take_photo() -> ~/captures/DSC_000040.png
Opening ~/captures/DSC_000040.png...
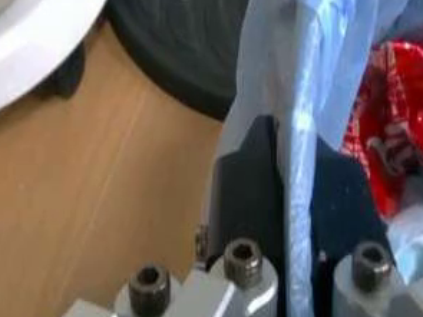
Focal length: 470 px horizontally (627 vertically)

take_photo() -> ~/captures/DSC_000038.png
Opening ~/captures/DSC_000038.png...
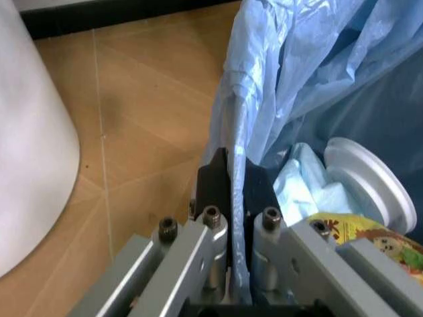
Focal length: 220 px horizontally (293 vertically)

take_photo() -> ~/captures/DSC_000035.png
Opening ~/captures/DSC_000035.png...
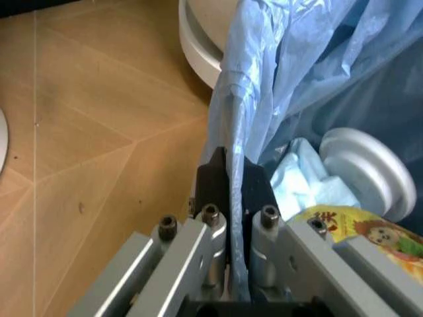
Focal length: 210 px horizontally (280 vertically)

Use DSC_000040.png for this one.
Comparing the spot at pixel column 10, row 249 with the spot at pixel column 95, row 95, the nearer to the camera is the spot at pixel column 10, row 249.
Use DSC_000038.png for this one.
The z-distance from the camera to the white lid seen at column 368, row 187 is 19.4 centimetres.
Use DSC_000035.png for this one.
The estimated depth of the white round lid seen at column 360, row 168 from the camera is 19.8 centimetres.
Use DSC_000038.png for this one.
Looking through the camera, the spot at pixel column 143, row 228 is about 41.0 centimetres away.
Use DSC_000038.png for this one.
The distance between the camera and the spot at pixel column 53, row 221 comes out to 38.4 centimetres.
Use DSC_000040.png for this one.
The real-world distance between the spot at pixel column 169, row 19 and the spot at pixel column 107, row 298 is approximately 22.6 centimetres.
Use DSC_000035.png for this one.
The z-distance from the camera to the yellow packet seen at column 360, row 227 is 16.4 centimetres.
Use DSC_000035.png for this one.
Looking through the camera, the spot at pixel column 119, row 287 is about 6.5 centimetres away.
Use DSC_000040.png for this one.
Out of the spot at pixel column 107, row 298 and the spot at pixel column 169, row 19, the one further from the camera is the spot at pixel column 169, row 19.
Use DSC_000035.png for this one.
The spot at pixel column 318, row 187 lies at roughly 20.3 centimetres from the camera.
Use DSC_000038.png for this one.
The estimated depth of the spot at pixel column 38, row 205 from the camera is 34.4 centimetres.
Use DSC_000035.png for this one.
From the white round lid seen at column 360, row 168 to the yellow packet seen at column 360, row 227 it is 5.3 centimetres.
